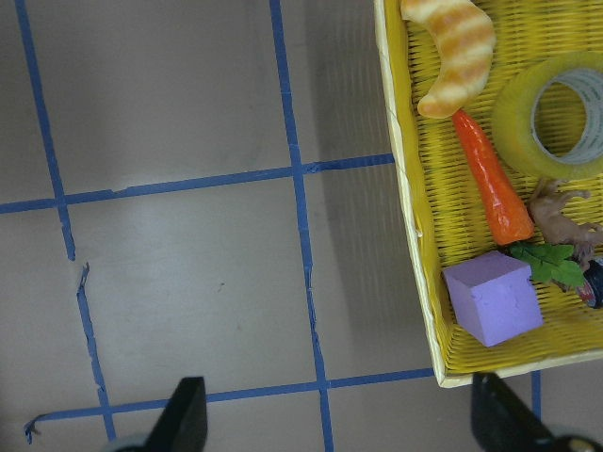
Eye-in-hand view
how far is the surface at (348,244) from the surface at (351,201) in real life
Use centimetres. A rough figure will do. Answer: 5 centimetres
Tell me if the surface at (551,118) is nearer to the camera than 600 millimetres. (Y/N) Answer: Y
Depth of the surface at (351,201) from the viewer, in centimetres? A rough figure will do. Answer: 44 centimetres
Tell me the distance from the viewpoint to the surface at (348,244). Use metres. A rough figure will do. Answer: 0.45 metres
